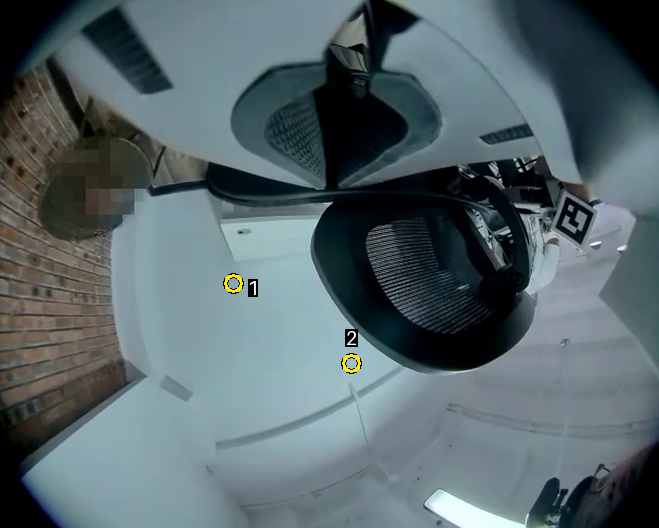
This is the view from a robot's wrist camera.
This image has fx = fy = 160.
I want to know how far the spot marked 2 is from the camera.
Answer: 51.4 inches
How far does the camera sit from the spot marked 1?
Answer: 42.5 inches
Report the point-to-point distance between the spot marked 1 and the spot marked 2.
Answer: 46.6 inches
